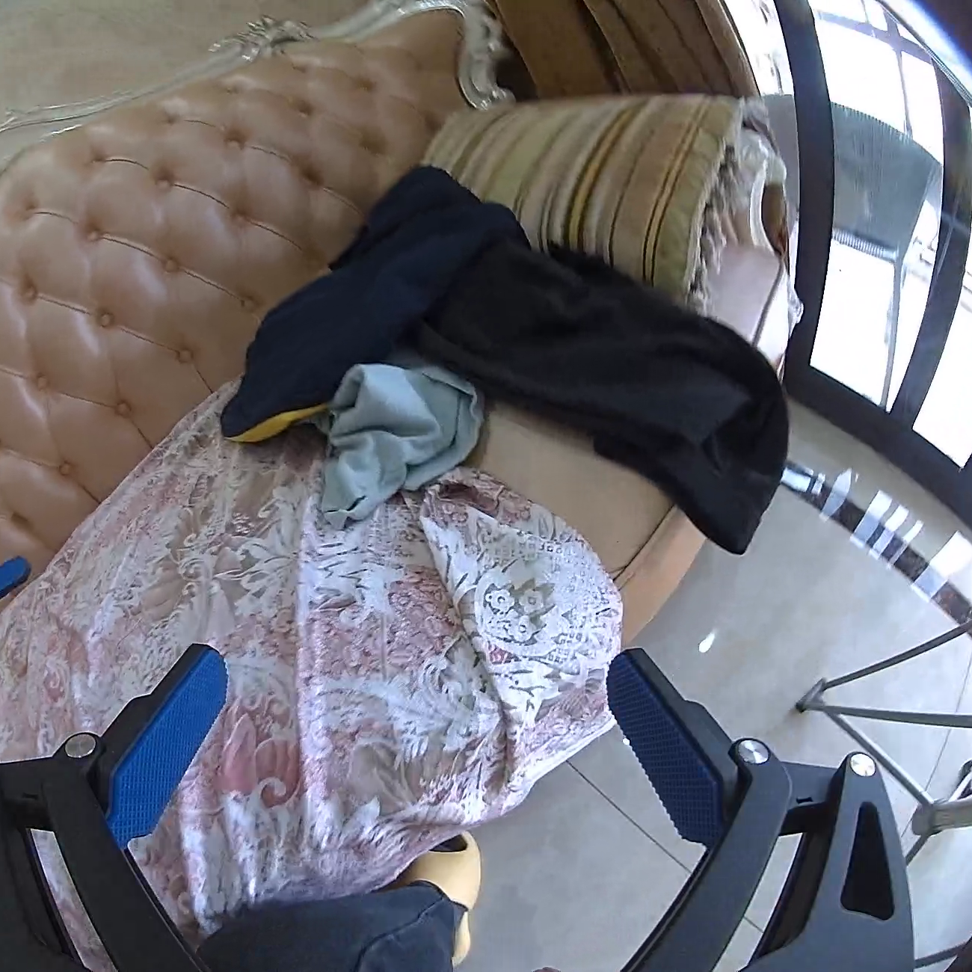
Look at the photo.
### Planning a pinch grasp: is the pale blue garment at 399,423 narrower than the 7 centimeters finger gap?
no

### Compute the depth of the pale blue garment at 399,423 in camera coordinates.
35.3 centimeters from the camera.

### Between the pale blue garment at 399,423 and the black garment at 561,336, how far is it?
roughly 15.7 centimeters

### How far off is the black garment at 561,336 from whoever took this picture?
The depth is 35.3 centimeters.

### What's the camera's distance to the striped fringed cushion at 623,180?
It's about 34.7 centimeters away.

